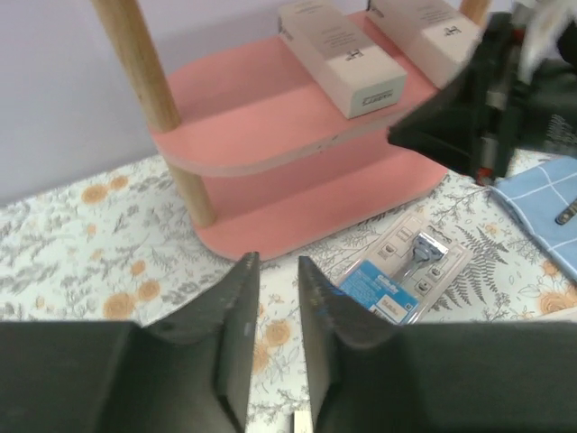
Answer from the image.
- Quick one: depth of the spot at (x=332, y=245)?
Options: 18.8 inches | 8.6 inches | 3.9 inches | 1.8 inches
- 18.8 inches
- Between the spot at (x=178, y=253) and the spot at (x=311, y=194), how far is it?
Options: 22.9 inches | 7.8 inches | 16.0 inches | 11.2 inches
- 7.8 inches
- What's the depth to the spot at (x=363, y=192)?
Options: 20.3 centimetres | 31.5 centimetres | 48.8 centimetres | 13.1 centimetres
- 48.8 centimetres
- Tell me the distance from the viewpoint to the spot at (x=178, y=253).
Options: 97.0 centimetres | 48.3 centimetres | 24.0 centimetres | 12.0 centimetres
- 48.3 centimetres
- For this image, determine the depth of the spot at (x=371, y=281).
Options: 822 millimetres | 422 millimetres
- 422 millimetres
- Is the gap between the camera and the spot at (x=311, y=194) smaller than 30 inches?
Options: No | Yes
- Yes
